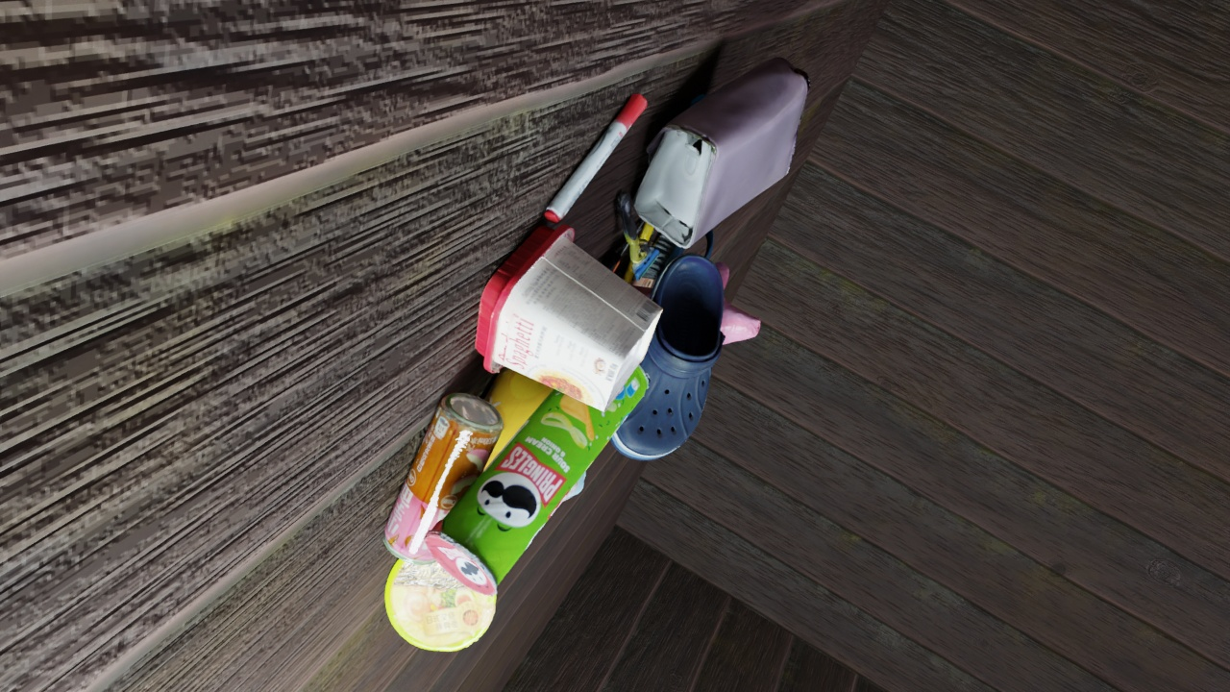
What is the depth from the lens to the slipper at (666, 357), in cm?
100.4
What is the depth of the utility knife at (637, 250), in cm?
110.2
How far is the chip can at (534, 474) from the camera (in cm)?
75.1
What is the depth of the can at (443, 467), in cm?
75.6
